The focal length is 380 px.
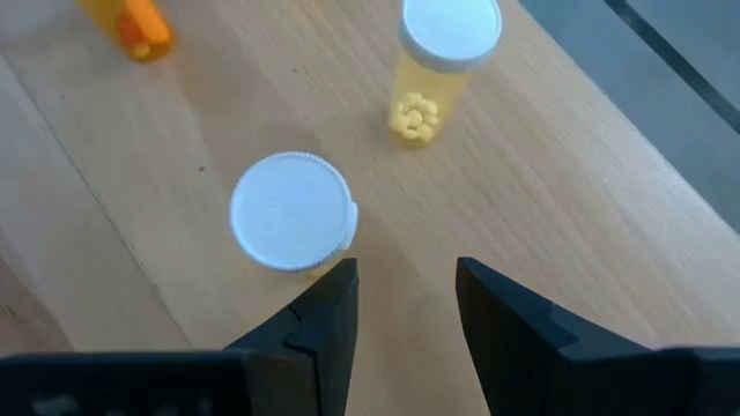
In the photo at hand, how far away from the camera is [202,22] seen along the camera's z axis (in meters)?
0.159

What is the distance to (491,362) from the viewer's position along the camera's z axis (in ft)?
0.267

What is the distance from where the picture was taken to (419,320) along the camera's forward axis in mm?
137

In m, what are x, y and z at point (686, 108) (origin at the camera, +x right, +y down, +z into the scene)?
(1.113, -0.362, 1.335)

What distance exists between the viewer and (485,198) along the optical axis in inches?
5.91

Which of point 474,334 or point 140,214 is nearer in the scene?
point 474,334

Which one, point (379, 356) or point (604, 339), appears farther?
point (379, 356)

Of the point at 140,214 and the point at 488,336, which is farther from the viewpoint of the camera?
the point at 140,214

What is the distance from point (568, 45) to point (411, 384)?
1553 millimetres

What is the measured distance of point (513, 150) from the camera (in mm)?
156

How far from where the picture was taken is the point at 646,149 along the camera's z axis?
0.160m

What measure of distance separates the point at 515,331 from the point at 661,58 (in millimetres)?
1765

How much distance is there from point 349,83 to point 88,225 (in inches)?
4.45

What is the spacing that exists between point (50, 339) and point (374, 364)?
0.851 feet

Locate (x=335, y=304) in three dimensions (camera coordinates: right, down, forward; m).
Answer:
(-0.008, 0.019, 0.075)

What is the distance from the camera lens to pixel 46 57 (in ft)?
0.489

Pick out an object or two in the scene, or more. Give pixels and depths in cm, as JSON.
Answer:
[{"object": "white-capped bottle", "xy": [293, 213], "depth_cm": 8.3}]

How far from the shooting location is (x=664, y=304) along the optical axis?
14.5 centimetres
